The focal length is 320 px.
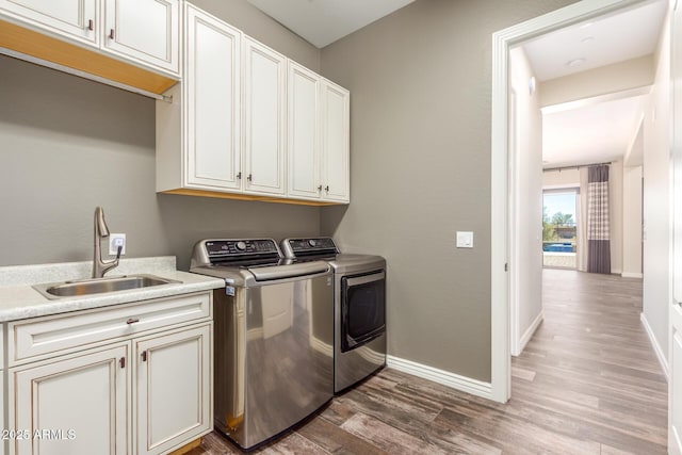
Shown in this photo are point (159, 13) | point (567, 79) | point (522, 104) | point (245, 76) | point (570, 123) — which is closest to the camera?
point (159, 13)

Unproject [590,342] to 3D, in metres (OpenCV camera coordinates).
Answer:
(2.54, 1.17, 3.24)

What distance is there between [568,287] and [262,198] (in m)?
6.54

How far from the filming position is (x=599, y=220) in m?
8.09

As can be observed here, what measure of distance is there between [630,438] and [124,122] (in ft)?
11.2

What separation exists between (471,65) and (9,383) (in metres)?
2.88

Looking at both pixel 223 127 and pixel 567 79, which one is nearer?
pixel 223 127

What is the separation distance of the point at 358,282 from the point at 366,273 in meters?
0.12

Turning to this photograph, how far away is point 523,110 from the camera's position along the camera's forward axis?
10.5 feet

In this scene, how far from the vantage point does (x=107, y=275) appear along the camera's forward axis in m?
1.77

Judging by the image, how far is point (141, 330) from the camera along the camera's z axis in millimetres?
1405

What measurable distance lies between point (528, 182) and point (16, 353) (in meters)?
4.03

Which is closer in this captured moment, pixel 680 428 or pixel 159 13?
pixel 680 428

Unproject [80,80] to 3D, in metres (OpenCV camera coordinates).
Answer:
(-1.42, -0.80, 1.74)

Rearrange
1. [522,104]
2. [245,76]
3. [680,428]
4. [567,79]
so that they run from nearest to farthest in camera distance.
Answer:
[680,428] < [245,76] < [522,104] < [567,79]

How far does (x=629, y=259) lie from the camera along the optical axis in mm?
7578

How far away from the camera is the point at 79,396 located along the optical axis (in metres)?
1.24

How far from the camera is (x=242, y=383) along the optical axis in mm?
1643

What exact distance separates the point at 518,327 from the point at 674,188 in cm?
185

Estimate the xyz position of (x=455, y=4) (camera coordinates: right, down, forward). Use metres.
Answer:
(0.83, -1.62, 2.31)

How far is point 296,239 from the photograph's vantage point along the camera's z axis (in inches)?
107

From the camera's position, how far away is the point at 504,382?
2100 millimetres

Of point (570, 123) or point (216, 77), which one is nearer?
point (216, 77)
